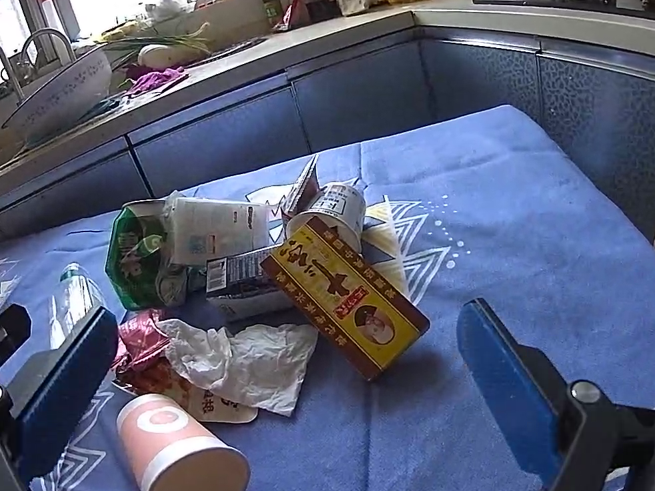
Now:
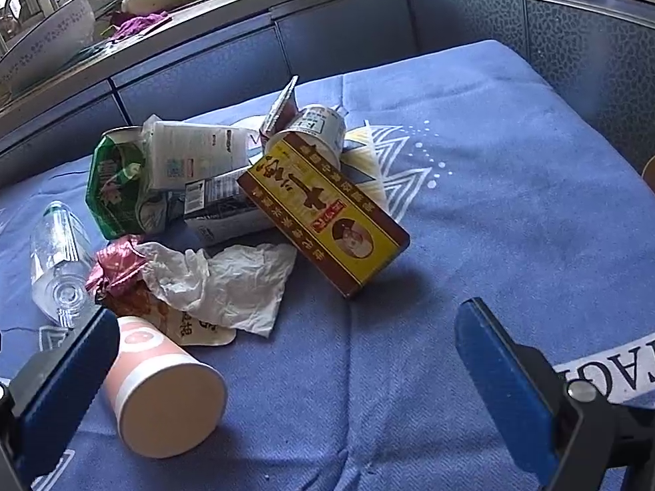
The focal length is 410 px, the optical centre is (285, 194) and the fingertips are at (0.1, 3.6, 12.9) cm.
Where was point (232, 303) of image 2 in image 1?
[254, 382]
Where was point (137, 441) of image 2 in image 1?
out of view
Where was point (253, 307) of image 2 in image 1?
[275, 387]
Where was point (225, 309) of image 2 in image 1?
[247, 389]
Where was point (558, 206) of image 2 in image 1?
[573, 283]
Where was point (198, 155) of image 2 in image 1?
[219, 232]
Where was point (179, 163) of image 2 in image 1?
[201, 240]
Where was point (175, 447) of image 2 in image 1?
out of view
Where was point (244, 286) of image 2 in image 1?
[266, 367]
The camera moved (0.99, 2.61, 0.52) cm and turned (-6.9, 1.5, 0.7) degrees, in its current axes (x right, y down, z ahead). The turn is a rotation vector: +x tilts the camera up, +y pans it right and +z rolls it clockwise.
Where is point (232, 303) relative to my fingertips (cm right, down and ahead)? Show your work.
Match in image 1: (254, 382)
Lens distortion: too large to triangulate
Depth by eye ≈ 29.2 cm
Right of the camera ≈ -3.9 cm
Down from the camera ≈ 8.0 cm
From the fingertips = (right, down, depth) − fingertips = (-3.9, 8.0, 29.2) − (0.1, 3.6, 12.9) = (-4.0, 4.4, 16.3) cm
Would closing now pinch that exact spot? no
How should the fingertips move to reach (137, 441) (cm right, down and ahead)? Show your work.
Match in image 1: out of view, so can't triangulate
Depth by eye ≈ 19.3 cm
Right of the camera ≈ -8.5 cm
Down from the camera ≈ 14.3 cm
From the fingertips = (right, down, depth) − fingertips = (-8.5, 14.3, 19.3) − (0.1, 3.6, 12.9) = (-8.6, 10.7, 6.4) cm
Would closing now pinch that exact spot? no
